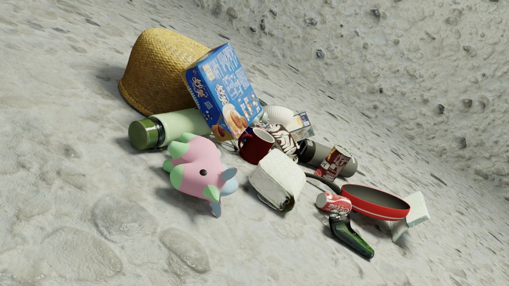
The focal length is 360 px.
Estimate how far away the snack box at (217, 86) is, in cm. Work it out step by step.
Edge pixels: (204, 55), (243, 133)
True size across the line of sight: about 22.3 cm
Size in the image = sqrt((243 - 204)^2 + (133 - 55)^2) = 87 px
Distance = focal length * true size / size in the image = 360 * 22.3 / 87 = 92.3 cm
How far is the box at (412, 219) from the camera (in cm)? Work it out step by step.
Edge pixels: (420, 191), (392, 241)
True size across the line of sight: about 18.0 cm
Size in the image = sqrt((420 - 392)^2 + (241 - 191)^2) = 57 px
Distance = focal length * true size / size in the image = 360 * 18.0 / 57 = 113.7 cm
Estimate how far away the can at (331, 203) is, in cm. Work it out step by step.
Edge pixels: (316, 199), (351, 208)
True size across the line of sight: about 10.4 cm
Size in the image = sqrt((351 - 316)^2 + (208 - 199)^2) = 36 px
Distance = focal length * true size / size in the image = 360 * 10.4 / 36 = 104.0 cm
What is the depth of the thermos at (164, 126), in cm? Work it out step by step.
Edge pixels: (128, 140), (203, 117)
True size across the line of sight: about 18.7 cm
Size in the image = sqrt((203 - 128)^2 + (140 - 117)^2) = 78 px
Distance = focal length * true size / size in the image = 360 * 18.7 / 78 = 86.3 cm
